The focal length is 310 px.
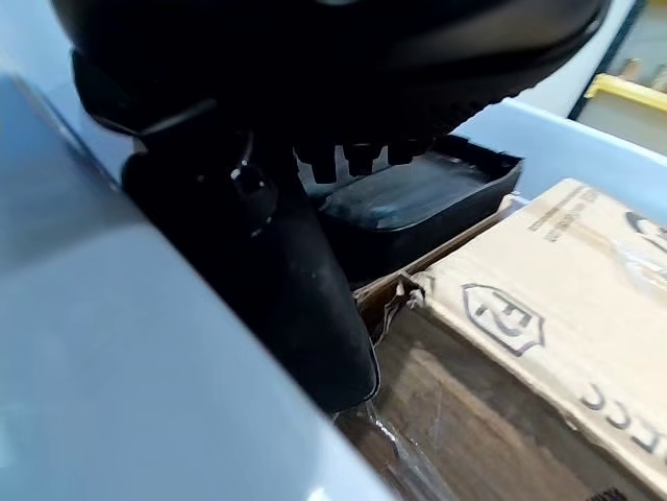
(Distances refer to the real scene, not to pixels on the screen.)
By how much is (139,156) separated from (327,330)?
5.9 cm

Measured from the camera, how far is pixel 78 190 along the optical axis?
0.199 ft

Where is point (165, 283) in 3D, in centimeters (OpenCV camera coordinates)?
(-2.5, 0.4, 4.7)

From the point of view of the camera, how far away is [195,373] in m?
0.045

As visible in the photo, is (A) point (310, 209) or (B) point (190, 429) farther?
(A) point (310, 209)

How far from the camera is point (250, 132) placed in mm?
62

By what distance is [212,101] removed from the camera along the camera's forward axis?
5.7 centimetres

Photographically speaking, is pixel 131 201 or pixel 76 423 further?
pixel 131 201

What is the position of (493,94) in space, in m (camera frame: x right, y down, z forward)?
(0.030, -0.030, 0.057)

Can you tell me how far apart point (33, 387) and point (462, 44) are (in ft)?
0.248

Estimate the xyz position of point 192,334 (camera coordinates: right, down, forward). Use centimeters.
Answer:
(-2.0, 1.1, 4.6)

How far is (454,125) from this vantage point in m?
0.066

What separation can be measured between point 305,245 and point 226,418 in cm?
3.9

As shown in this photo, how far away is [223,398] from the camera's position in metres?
0.043

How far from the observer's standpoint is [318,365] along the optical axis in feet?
0.274

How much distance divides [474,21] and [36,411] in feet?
0.263

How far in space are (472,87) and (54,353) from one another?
7.3 cm

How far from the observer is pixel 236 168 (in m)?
0.063

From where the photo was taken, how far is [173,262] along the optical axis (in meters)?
0.049

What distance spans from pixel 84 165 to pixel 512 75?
0.087 meters
